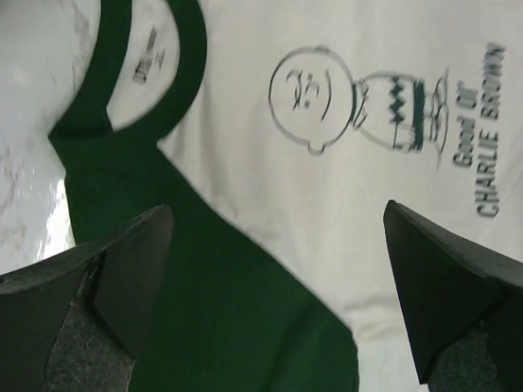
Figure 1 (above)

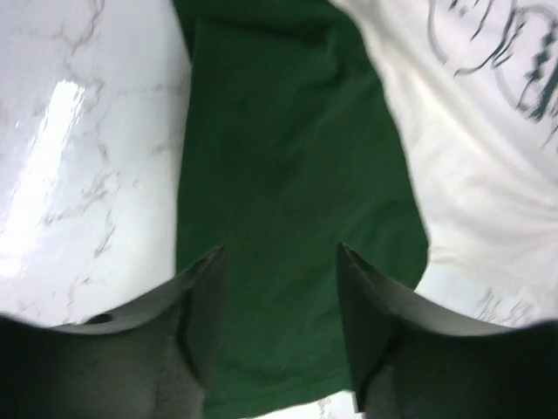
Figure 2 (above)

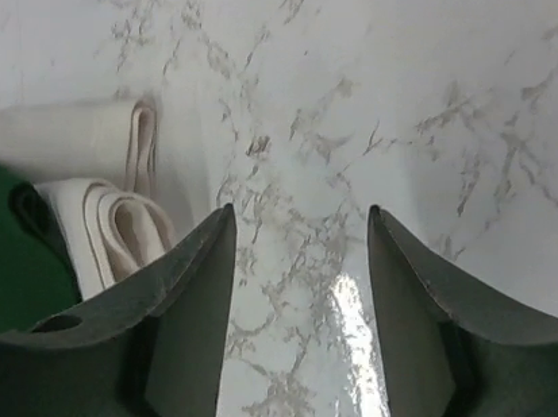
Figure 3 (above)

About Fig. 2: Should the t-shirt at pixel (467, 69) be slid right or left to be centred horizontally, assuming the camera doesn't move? Left
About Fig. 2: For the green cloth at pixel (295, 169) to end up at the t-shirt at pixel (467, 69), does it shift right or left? Right
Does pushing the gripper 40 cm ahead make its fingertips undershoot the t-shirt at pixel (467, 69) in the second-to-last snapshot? No
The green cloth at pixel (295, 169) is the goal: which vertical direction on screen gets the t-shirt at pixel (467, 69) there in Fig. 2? Down
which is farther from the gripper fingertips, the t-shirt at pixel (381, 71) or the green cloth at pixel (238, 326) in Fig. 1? The t-shirt
